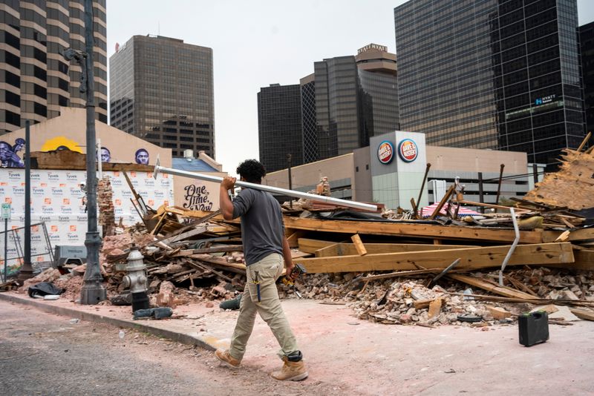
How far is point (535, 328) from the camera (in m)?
4.582
